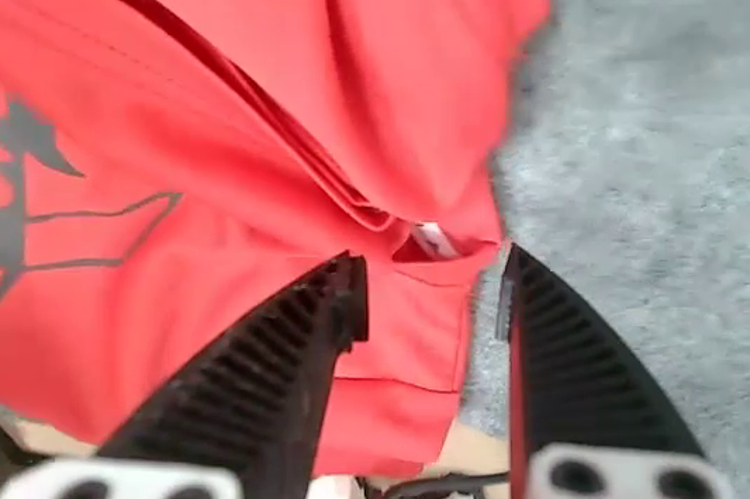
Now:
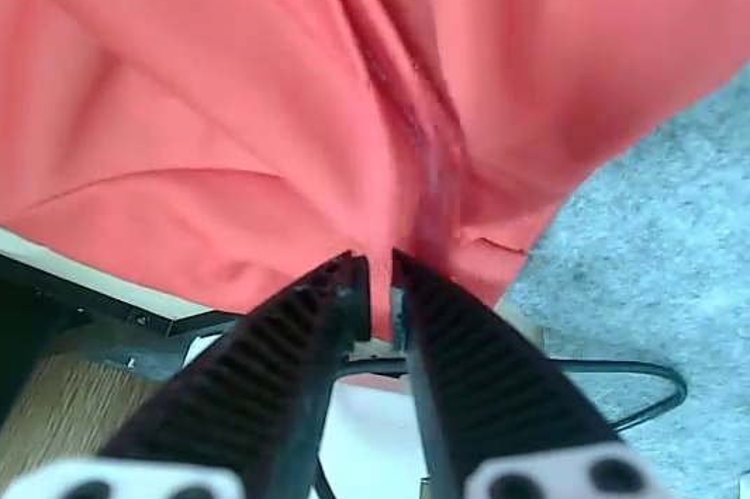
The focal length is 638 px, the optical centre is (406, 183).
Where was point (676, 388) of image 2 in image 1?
hidden
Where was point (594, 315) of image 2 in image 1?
hidden
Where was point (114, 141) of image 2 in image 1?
hidden
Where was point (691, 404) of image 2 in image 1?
hidden
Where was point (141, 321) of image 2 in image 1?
hidden
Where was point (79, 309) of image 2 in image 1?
hidden
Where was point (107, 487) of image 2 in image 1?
on the gripper
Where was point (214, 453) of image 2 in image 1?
on the gripper
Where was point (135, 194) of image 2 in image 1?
hidden
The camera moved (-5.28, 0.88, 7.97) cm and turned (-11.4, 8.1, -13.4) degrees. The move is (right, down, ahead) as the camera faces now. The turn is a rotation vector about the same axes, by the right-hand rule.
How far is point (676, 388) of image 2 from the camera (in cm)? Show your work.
Same point in image 1: hidden, so can't triangulate
Estimated depth ≈ 20.4 cm
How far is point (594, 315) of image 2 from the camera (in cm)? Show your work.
Same point in image 1: hidden, so can't triangulate
Estimated depth ≈ 18.2 cm
